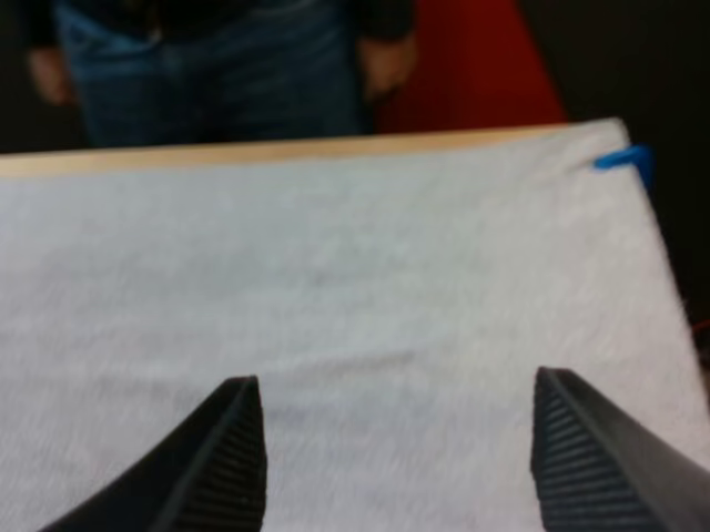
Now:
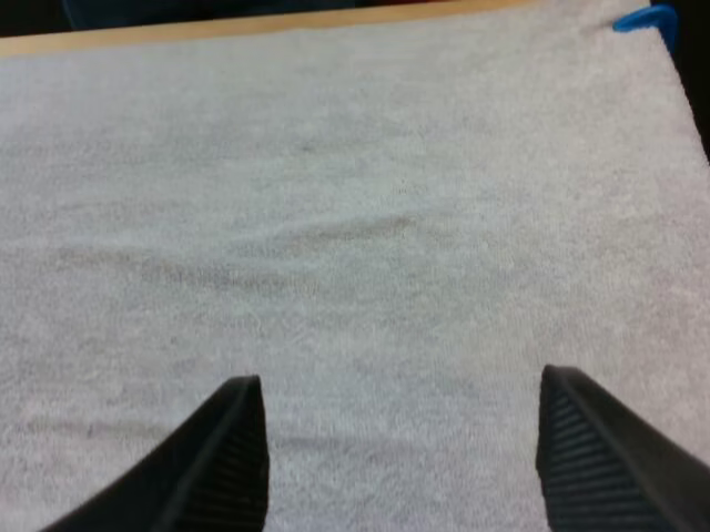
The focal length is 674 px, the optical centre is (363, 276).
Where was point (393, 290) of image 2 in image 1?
[402, 426]
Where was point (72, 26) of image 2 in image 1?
[92, 142]
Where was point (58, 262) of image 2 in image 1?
[96, 391]
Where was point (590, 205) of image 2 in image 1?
[576, 345]
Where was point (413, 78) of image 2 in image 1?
[415, 211]
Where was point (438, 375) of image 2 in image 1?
[445, 513]
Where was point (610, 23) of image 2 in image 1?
[591, 162]
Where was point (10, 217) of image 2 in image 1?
[50, 344]
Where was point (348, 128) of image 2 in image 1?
[358, 260]
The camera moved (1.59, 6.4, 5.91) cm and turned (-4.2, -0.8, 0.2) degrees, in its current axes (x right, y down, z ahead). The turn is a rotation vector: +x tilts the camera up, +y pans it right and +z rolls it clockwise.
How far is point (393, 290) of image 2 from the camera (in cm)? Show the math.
Match in image 1: (402, 426)
Lens distortion: small
Corrected for the turn = (402, 426) rotated by (4.2, 0.8, -0.2) degrees = (411, 375)
Parallax in y = 375 − 290 = 85 px
Pixels from centre = 375 − 276 = 99 px
Depth = (focal length × move down − pixels from centre × move ahead) / parallax = (674 × 6.4 − 99 × 5.91) / 85 = (4313.6 − 585.09) / 85 = 3728.51 / 85 = 43.9 cm
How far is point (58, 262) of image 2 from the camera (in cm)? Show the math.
Match in image 1: (96, 391)
Lens distortion: small
Corrected for the turn = (96, 391) rotated by (4.2, 0.8, -0.2) degrees = (110, 341)
Parallax in y = 341 − 262 = 79 px
Pixels from centre = 341 − 276 = 65 px
Depth = (focal length × move down − pixels from centre × move ahead) / parallax = (674 × 6.4 − 65 × 5.91) / 79 = (4313.6 − 384.15) / 79 = 3929.45 / 79 = 49.7 cm
